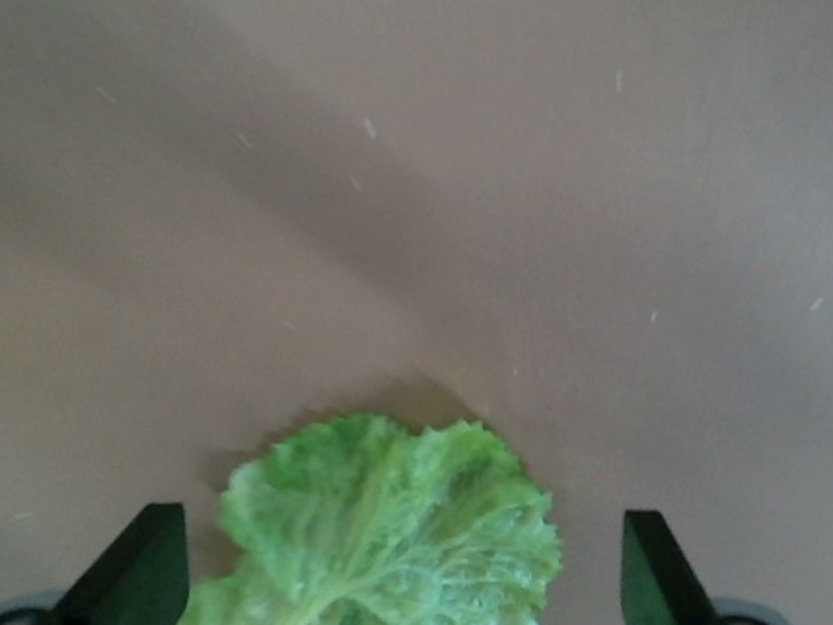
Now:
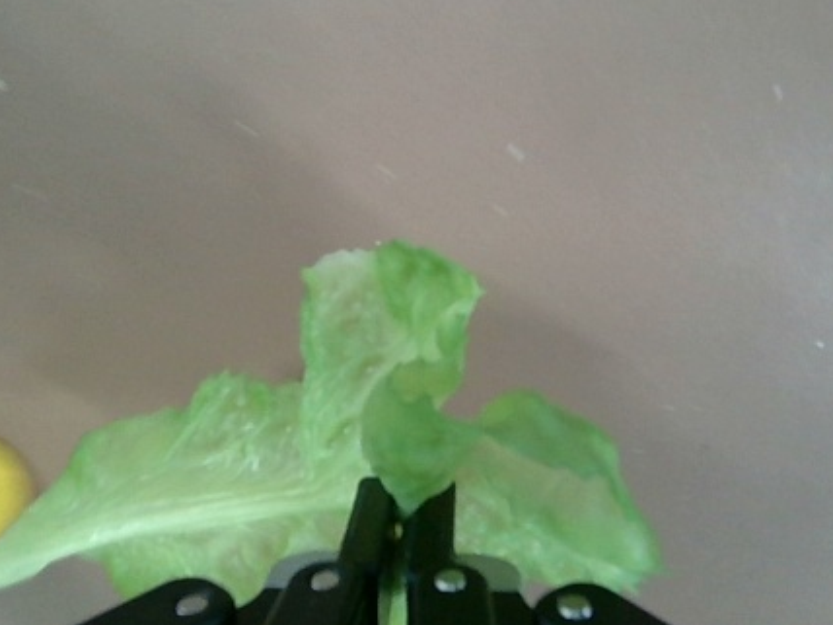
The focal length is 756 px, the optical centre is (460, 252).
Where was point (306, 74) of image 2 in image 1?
[160, 38]
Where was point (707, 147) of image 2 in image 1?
[552, 126]
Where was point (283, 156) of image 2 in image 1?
[139, 119]
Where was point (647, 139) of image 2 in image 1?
[495, 116]
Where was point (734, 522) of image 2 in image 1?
[574, 475]
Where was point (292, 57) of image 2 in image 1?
[146, 20]
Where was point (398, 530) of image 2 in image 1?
on the gripper
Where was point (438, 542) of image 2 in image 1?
on the gripper
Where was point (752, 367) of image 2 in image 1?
[592, 334]
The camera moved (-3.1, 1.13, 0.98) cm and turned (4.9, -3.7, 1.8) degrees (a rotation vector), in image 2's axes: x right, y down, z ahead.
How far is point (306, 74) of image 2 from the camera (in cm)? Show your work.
Match in image 1: (160, 38)
Lens distortion: small
With the camera's turn undone = (160, 38) rotated by (-4.9, 3.7, -1.8) degrees = (215, 119)
Disparity in x = 215 - 306 = -91 px
Pixels from centre = 215 - 460 = -245 px
Depth = (focal length * move right - pixels from centre * move ahead) / disparity = (756 * (-3.1) - (-245) * 0.98) / (-91) = (-2343.6 - (-240.1)) / (-91) = -2103.5 / (-91) = 23.1 cm
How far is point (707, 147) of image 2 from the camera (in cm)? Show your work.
Match in image 1: (552, 126)
Lens distortion: small
With the camera's turn undone = (552, 126) rotated by (-4.9, 3.7, -1.8) degrees = (598, 187)
Disparity in x = 598 - 707 = -109 px
Pixels from centre = 598 - 460 = 138 px
Depth = (focal length * move right - pixels from centre * move ahead) / disparity = (756 * (-3.1) - 138 * 0.98) / (-109) = (-2343.6 - 135.24) / (-109) = -2478.84 / (-109) = 22.7 cm
